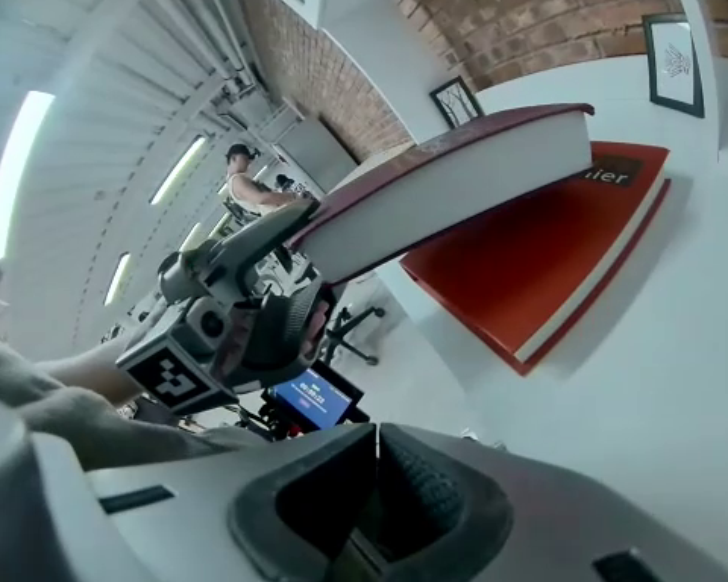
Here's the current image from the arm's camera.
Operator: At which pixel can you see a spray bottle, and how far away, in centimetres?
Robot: I don't see the spray bottle anywhere in the frame.
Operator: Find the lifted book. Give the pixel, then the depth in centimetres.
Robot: [461, 184], 13.5 cm
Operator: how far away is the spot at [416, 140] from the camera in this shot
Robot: Approximately 65.1 cm.
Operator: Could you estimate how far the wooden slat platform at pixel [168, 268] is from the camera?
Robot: This image doesn't seem to have a wooden slat platform in it.
